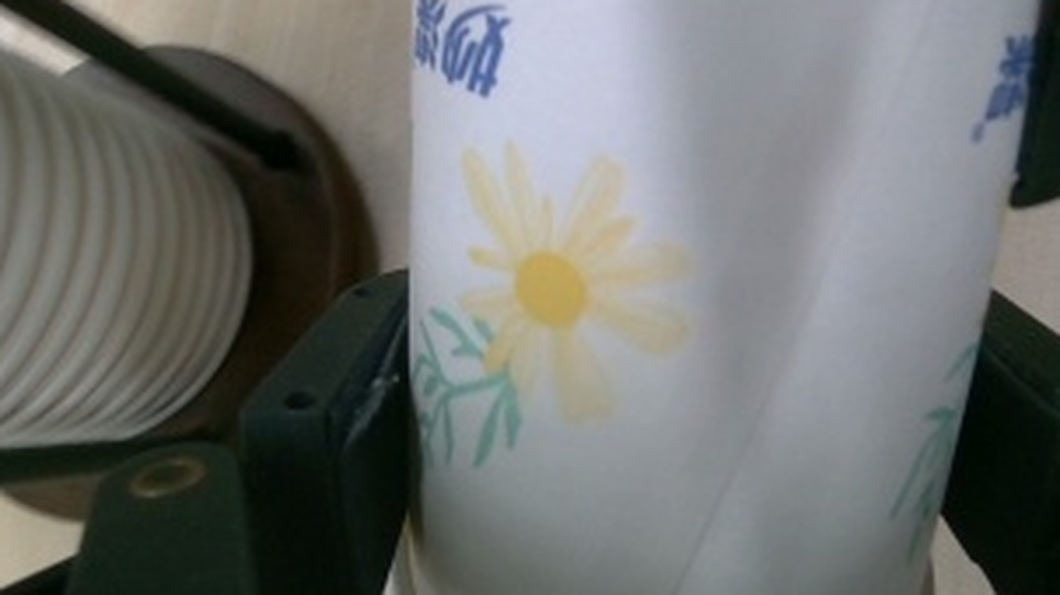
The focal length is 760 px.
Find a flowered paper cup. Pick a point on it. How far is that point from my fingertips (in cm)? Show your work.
Where the fingertips would meet: at (653, 320), depth ≈ 11.4 cm
Flowered paper cup: at (725, 36), depth ≈ 4.3 cm
Forward = object depth − fingertip depth = 4.3 − 11.4 = -7.1 cm
Right of the fingertips ≈ -0.2 cm
Down from the fingertips ≈ -2.1 cm
Total distance = √(forward² + right² + down²) = √((-7.1)² + (-0.2)² + (-2.1)²) = 7.4 cm
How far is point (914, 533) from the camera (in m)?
0.063
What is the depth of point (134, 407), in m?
0.144
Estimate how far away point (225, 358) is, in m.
0.157
